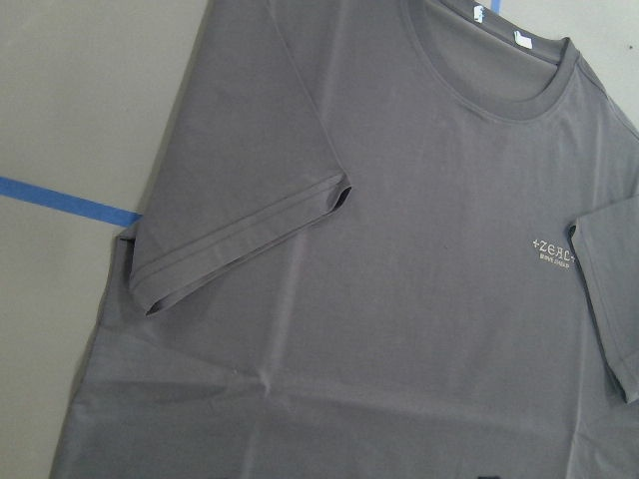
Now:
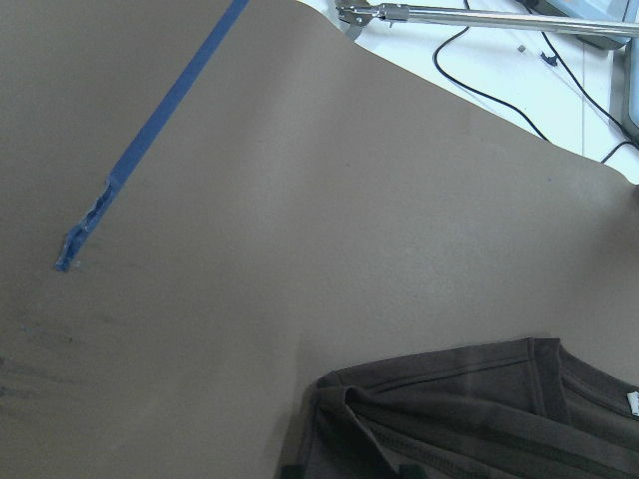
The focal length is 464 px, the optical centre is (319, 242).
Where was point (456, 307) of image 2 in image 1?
out of view
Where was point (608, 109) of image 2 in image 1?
out of view
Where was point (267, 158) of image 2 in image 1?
out of view
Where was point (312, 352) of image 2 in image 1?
out of view
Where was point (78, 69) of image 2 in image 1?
out of view
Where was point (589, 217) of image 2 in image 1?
out of view
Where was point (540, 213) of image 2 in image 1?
out of view
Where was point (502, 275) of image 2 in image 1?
out of view
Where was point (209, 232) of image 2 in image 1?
out of view
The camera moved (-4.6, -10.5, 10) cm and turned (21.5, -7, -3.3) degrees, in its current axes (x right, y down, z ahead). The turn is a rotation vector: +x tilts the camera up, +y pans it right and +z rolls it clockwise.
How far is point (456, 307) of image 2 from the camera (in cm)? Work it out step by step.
Same point in image 1: out of view, so can't triangulate
Depth ≈ 29.5 cm
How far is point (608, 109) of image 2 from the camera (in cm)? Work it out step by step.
Same point in image 1: out of view, so can't triangulate
Depth ≈ 63.7 cm
